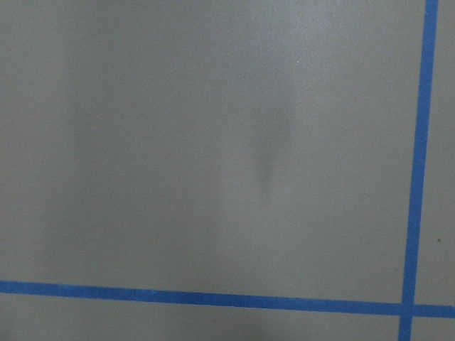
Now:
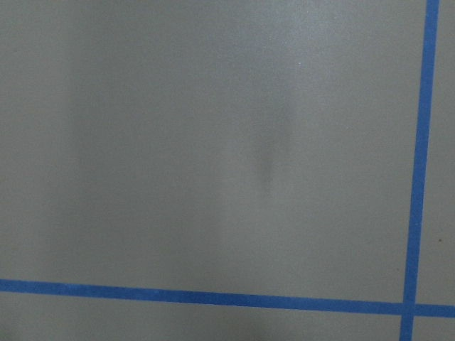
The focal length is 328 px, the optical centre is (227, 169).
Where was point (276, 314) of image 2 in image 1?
[274, 315]
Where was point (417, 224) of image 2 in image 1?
[416, 224]
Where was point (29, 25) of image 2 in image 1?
[24, 23]
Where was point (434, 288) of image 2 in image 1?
[433, 289]
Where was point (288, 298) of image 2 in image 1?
[287, 299]
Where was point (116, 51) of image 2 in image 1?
[112, 49]
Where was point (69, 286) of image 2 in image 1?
[65, 287]
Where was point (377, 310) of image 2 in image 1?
[376, 311]
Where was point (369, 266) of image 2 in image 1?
[367, 267]
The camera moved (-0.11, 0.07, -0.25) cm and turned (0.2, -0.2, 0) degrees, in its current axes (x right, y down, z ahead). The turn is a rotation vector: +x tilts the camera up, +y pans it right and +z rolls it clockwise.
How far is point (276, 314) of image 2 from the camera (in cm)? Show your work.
Match in image 1: (274, 315)
Lens distortion: small
Without the rotation = (274, 315) rotated by (-0.2, 0.2, 0) degrees = (275, 316)
Disparity in y = 316 - 314 = 2 px, too small to triangulate
Depth ≈ 26.3 cm
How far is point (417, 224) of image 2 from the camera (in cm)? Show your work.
Match in image 1: (416, 224)
Lens distortion: small
Without the rotation = (416, 224) rotated by (-0.2, 0.2, 0) degrees = (418, 225)
Disparity in x = 418 - 417 = 1 px, too small to triangulate
Depth ≈ 26.1 cm
